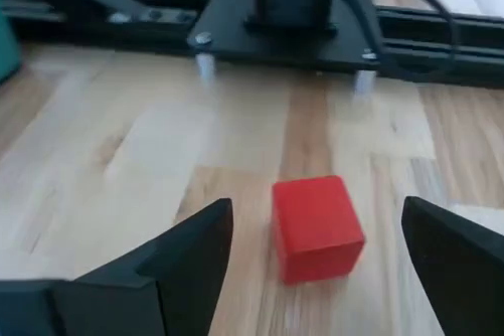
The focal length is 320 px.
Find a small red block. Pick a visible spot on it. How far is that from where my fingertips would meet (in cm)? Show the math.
Where the fingertips would meet: at (319, 212), depth: about 10.9 cm
Small red block: at (316, 228), depth: about 11.4 cm
Ahead = object depth - fingertip depth = 11.4 - 10.9 = 0.5 cm
Right of the fingertips: about -0.1 cm
Down from the fingertips: about 0.7 cm
Distance = sqrt(ahead^2 + right^2 + down^2) = sqrt(0.5^2 + (-0.1)^2 + 0.7^2) = 0.9 cm
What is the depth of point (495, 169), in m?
0.172
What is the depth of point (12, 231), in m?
0.138
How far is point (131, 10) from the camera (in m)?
0.239
